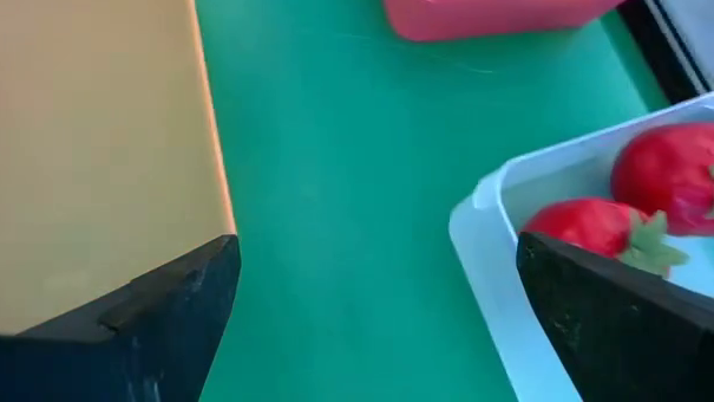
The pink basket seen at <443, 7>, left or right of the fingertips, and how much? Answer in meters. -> Right: 0.053 m.
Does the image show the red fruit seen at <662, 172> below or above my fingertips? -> Above.
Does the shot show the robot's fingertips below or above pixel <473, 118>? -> Below.
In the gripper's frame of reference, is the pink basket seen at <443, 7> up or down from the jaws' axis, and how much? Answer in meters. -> Up: 0.076 m.
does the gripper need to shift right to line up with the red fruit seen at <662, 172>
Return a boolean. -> True
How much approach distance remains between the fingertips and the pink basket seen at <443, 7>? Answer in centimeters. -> 15.2 cm.
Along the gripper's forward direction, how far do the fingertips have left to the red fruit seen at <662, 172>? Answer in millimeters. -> 102 mm.
